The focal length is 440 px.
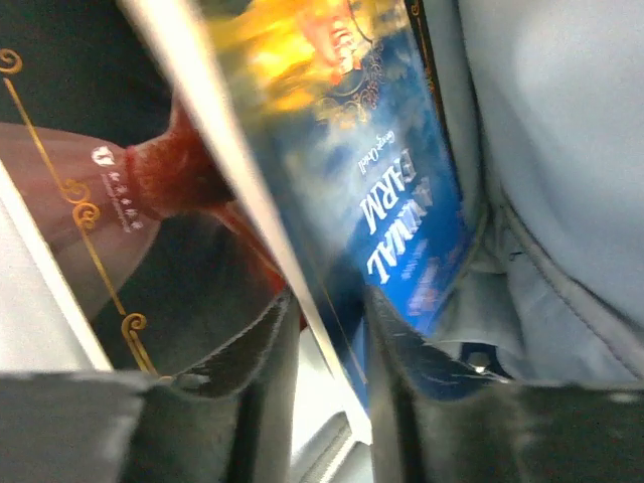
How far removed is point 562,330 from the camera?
7.45 inches

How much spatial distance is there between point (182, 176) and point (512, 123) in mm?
148

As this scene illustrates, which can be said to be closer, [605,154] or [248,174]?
[248,174]

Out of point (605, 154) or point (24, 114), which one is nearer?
point (24, 114)

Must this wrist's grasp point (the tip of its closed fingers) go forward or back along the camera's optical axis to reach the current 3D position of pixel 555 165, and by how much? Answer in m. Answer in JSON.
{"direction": "forward", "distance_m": 0.023}

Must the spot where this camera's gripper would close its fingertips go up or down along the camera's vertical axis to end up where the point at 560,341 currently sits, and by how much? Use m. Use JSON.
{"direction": "down", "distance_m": 0.026}

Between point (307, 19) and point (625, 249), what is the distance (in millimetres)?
139

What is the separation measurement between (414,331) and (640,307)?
114 millimetres

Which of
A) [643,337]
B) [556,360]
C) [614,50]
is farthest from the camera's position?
[556,360]

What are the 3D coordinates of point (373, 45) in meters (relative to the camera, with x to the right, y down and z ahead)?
(0.019, -0.070, 0.154)

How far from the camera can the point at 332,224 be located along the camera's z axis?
139mm

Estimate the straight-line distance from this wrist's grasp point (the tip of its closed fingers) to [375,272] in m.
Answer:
0.019

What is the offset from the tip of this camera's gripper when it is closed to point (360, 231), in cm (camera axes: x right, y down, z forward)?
(1.0, -2.2, 0.1)

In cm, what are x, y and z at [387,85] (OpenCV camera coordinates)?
(2.5, -5.8, 16.1)

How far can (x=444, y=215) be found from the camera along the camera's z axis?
0.206 m

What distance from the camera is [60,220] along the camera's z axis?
112mm

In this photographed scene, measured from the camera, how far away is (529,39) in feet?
0.524

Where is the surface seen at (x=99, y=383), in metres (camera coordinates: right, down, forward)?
(-0.017, 0.011, 0.034)

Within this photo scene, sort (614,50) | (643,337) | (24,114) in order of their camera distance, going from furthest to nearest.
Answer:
(643,337) → (614,50) → (24,114)

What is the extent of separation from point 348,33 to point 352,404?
0.125 meters

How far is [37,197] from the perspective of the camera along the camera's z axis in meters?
0.108

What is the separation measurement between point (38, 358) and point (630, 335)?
0.642 feet

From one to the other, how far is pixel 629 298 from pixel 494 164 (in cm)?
11.2

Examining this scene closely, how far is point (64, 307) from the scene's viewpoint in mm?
115

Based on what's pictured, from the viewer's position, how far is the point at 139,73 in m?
0.121

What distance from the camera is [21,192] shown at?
106 mm
